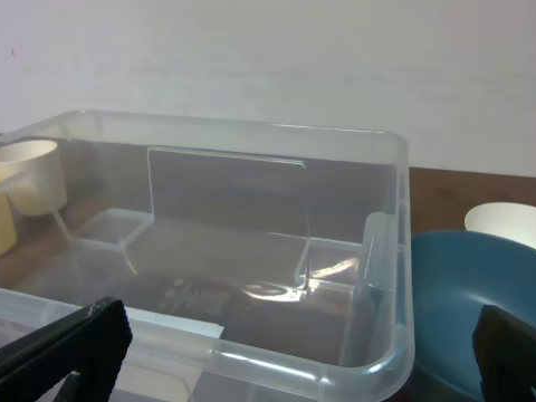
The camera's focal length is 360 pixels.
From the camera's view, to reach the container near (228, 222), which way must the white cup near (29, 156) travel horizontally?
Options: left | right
right
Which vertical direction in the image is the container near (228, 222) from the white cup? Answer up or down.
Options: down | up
down
